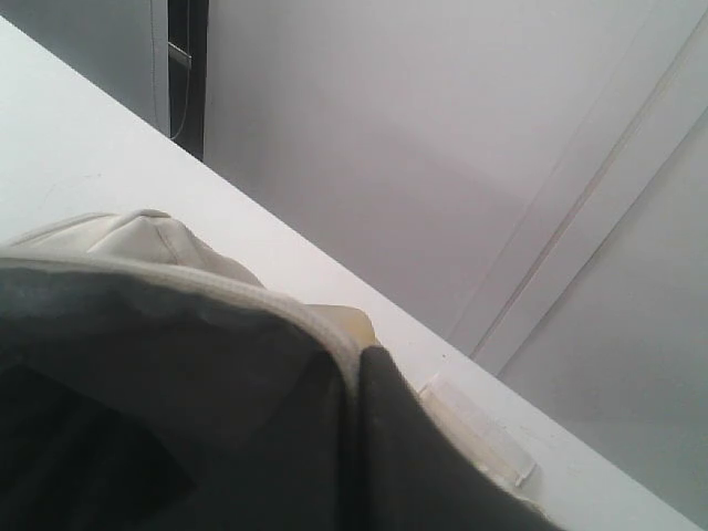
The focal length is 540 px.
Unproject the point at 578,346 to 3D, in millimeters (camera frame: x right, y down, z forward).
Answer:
(346, 161, 842)

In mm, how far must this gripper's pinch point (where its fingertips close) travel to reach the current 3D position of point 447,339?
942

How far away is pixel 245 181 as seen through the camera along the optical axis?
1.28 meters

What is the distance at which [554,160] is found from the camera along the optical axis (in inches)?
28.70

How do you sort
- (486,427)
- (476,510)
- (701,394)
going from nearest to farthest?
1. (476,510)
2. (486,427)
3. (701,394)

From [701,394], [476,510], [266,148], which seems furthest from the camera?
[266,148]

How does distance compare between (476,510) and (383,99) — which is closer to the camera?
(476,510)

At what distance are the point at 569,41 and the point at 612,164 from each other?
0.524 ft

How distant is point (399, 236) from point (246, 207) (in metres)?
0.48

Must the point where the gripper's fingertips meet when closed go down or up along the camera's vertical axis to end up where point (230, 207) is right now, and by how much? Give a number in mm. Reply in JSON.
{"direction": "up", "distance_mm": 67}

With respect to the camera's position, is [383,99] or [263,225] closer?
[263,225]

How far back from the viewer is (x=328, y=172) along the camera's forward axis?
1059mm

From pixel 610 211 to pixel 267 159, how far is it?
2.341ft

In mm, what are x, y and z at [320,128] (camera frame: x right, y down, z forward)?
(-61, -211, 1020)

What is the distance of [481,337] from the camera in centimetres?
97.1

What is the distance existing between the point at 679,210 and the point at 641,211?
4.3 centimetres

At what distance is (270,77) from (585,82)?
603mm

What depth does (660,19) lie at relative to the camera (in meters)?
0.58

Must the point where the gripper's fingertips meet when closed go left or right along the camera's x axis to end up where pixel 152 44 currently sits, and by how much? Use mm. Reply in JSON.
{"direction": "left", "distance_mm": 374}

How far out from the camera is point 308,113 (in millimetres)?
1025

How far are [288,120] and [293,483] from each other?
105.1cm

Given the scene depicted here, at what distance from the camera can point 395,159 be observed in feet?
3.02

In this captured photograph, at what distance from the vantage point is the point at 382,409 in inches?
3.43

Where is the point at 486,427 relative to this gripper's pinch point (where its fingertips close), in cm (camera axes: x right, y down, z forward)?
(10.2, 10.9, 29.6)

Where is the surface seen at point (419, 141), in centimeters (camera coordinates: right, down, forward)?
(10.7, -16.1, 86.9)

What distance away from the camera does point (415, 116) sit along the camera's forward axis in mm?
856
